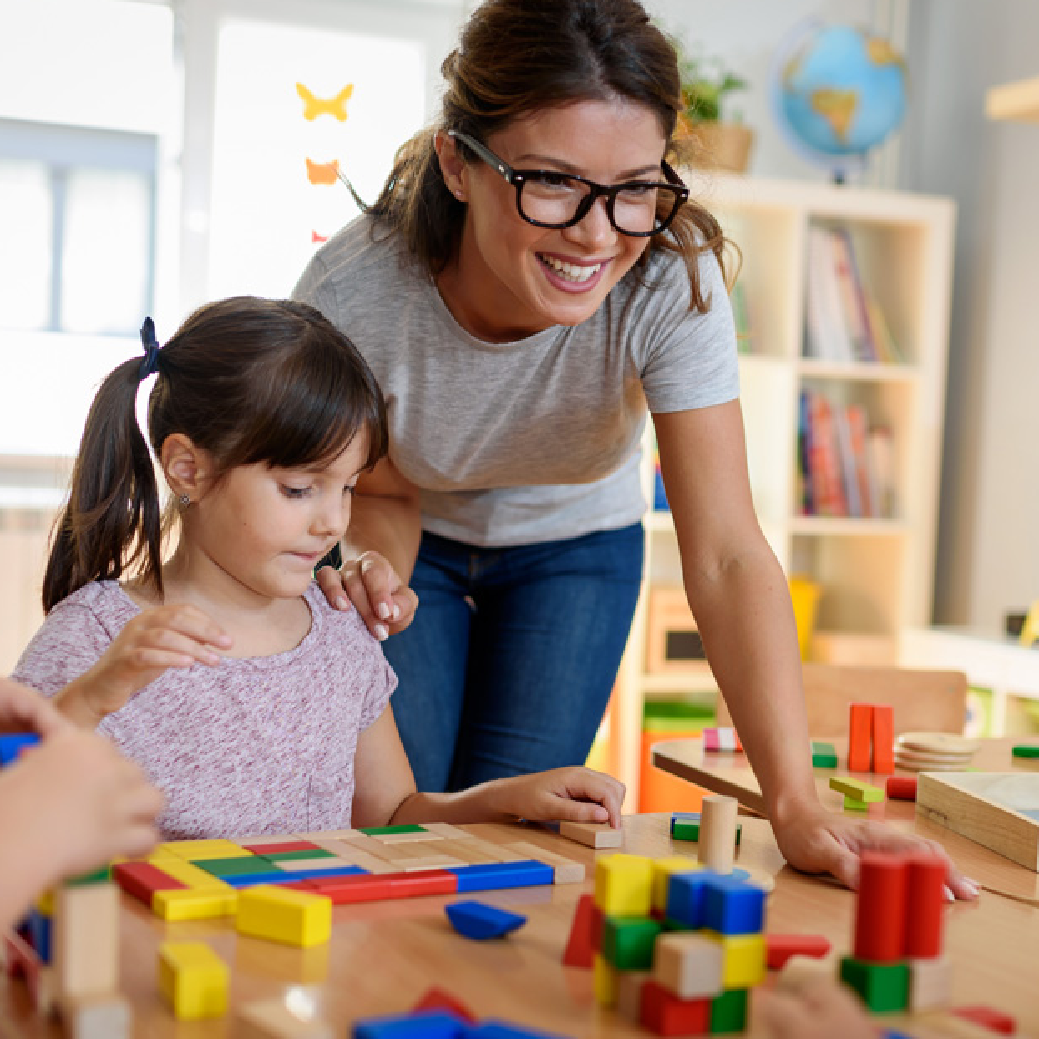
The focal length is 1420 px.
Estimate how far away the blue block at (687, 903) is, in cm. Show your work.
Edge pixels: (690, 871), (690, 930)
Actual size ≈ 3.1 cm
Size in pixels = 930 − 871 = 59 px
Depth = focal length × actual size ÷ size in pixels = 1420 × 3.1 ÷ 59 = 74.6 cm
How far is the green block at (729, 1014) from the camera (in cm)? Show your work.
Edge pixels: (729, 989), (729, 1034)
Actual size ≈ 2.3 cm
Size in pixels = 1034 − 989 = 45 px
Depth = focal length × actual size ÷ size in pixels = 1420 × 2.3 ÷ 45 = 72.6 cm
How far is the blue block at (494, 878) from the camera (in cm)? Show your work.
Edge pixels: (456, 880), (554, 870)
Actual size ≈ 6.9 cm
Size in pixels = √((554 − 456)² + (880 − 870)²) = 99 px
Depth = focal length × actual size ÷ size in pixels = 1420 × 6.9 ÷ 99 = 99.0 cm
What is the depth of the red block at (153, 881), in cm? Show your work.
Edge pixels: (113, 868), (185, 888)
Actual size ≈ 4.9 cm
Size in pixels = √((185 − 113)² + (888 − 868)²) = 75 px
Depth = focal length × actual size ÷ size in pixels = 1420 × 4.9 ÷ 75 = 92.8 cm
